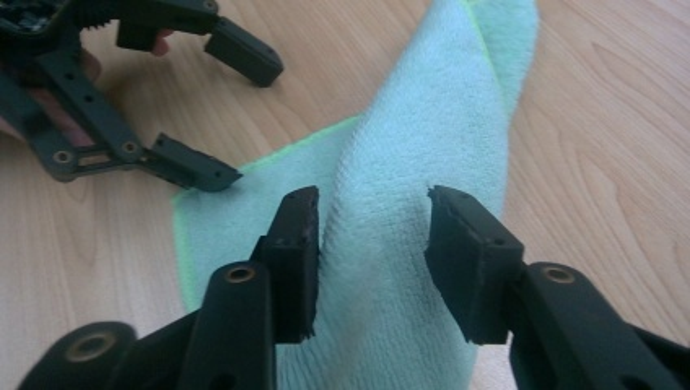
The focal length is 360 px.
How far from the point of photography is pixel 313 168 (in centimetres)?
18.3

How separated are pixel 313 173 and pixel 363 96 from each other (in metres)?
0.05

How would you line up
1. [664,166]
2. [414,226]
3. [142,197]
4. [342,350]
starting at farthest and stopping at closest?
1. [142,197]
2. [664,166]
3. [414,226]
4. [342,350]

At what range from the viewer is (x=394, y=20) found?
0.22 meters

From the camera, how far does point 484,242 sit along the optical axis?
0.230 feet

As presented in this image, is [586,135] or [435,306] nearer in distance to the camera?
[435,306]

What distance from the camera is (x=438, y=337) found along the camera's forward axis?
0.10 meters

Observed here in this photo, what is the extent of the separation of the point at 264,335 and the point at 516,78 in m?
0.18

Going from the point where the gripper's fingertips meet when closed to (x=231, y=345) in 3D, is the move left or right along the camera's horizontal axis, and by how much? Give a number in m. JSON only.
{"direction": "left", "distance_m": 0.025}

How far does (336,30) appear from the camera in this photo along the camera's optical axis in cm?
22.4

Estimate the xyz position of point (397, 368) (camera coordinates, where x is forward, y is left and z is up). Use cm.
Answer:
(10.0, -1.5, -5.0)

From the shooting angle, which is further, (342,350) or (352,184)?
(352,184)

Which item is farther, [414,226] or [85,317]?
[85,317]

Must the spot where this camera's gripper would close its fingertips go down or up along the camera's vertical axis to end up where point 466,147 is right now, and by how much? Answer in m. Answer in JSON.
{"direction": "up", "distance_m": 0.026}

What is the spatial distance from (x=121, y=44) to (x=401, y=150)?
0.547 feet

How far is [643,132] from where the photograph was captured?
168 millimetres

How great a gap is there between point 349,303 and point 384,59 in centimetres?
15.4

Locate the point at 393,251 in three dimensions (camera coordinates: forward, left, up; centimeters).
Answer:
(11.6, -1.6, -1.9)

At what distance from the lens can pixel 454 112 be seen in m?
0.15

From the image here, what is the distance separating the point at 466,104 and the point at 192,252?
0.14 meters

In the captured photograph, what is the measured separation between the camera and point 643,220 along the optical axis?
0.494 feet

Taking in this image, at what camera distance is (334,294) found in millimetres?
106

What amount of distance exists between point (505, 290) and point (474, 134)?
94 millimetres

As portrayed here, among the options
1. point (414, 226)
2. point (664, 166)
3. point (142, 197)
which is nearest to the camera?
point (414, 226)

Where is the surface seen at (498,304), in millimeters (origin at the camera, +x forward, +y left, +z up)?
(71, -31, -22)

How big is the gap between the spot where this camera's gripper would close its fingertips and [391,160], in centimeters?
3.1

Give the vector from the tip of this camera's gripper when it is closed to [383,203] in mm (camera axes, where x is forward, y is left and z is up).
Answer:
(12, -5, 3)
